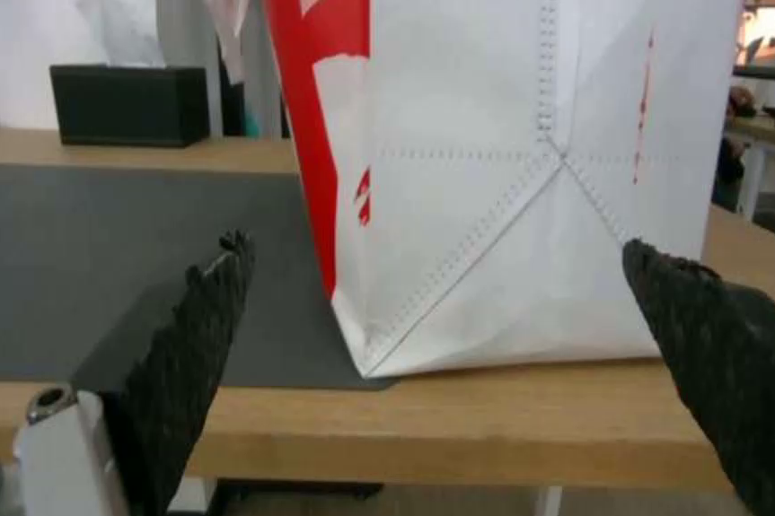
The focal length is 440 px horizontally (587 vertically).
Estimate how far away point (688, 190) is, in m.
0.227
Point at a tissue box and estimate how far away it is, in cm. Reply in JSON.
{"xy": [109, 107], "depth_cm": 70.6}
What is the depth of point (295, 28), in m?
0.223
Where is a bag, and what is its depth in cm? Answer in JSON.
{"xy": [506, 91], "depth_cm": 20.6}
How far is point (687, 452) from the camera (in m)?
0.206
